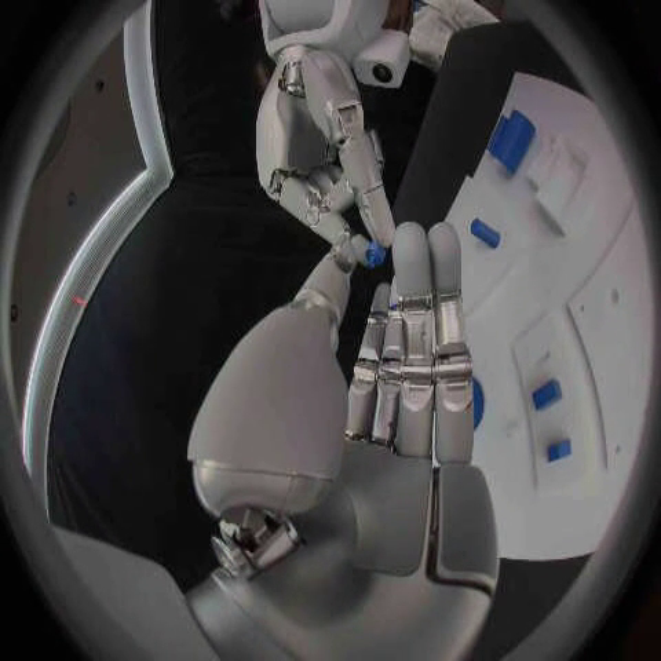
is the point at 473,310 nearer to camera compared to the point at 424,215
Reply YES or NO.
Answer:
YES
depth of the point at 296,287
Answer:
832 mm
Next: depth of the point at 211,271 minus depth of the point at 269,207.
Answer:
-205 mm
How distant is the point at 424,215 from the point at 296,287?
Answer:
597 mm
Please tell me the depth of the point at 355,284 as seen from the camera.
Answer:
850 mm
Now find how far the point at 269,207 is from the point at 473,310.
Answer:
1160 mm
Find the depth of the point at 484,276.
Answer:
186 mm
